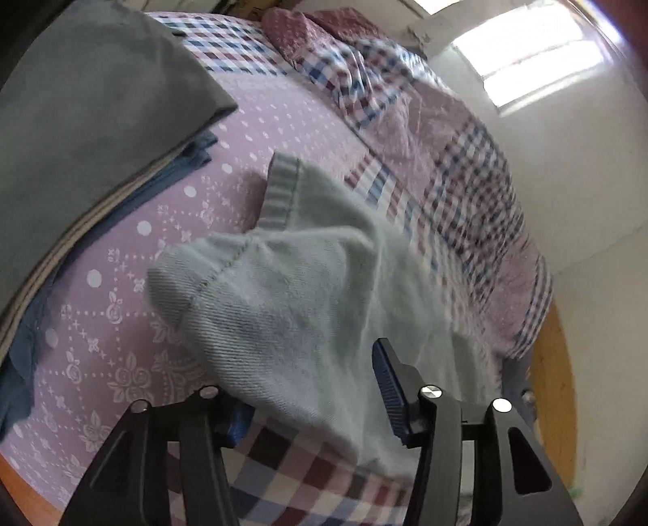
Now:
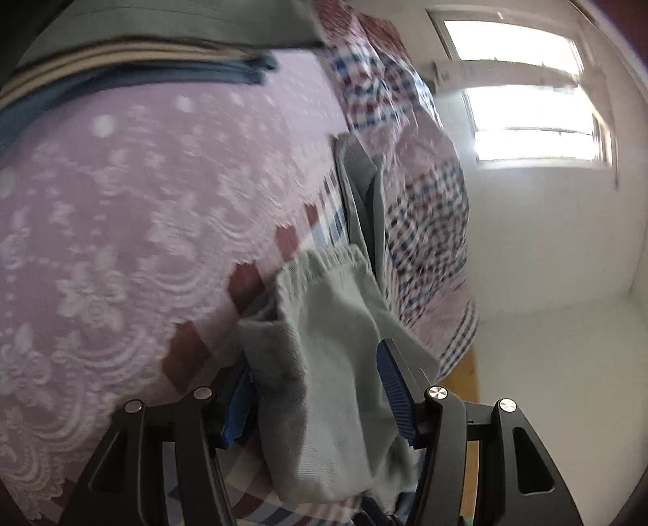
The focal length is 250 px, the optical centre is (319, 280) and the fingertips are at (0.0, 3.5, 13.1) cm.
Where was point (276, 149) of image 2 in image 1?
[247, 211]
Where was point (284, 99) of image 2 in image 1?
[248, 153]
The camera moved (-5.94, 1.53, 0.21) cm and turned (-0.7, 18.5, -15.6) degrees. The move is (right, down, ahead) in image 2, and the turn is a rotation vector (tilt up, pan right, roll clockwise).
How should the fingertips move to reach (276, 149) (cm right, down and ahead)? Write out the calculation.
In image 1: (247, 211)
Lens distortion: large, but it has little effect on this depth
Without the rotation = (247, 211) rotated by (0.7, -18.5, 15.6) degrees = (174, 166)
Shift in x = 174 - 276 = -102 px
Pixels from centre = 174 - 319 = -145 px
Depth = (focal length * move right - pixels from centre * move ahead) / shift = (250 * (-5.94) - (-145) * 0.21) / (-102) = (-1485 - (-30.45)) / (-102) = -1454.55 / (-102) = 14.3 cm
Right of the camera ≈ -2.8 cm
Down from the camera ≈ -8.5 cm
From the fingertips = (right, down, depth) - fingertips = (-2.8, -8.5, 14.3) - (0.0, 3.5, 13.1) = (-2.8, -12.0, 1.2) cm
Between the fingers? no
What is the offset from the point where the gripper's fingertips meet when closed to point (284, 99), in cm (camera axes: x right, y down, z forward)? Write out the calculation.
In image 1: (248, 153)
Lens distortion: large, but it has little effect on this depth
Without the rotation = (248, 153) rotated by (0.7, -18.5, 15.6) degrees = (195, 103)
Shift in x = 195 - 284 = -89 px
Pixels from centre = 195 - 319 = -124 px
Depth = (focal length * move right - pixels from centre * move ahead) / shift = (250 * (-5.94) - (-124) * 0.21) / (-89) = (-1485 - (-26.04)) / (-89) = -1458.96 / (-89) = 16.4 cm
Right of the camera ≈ -2.9 cm
Down from the camera ≈ -14.9 cm
From the fingertips = (right, down, depth) - fingertips = (-2.9, -14.9, 16.4) - (0.0, 3.5, 13.1) = (-2.9, -18.4, 3.3) cm
Between the fingers? no
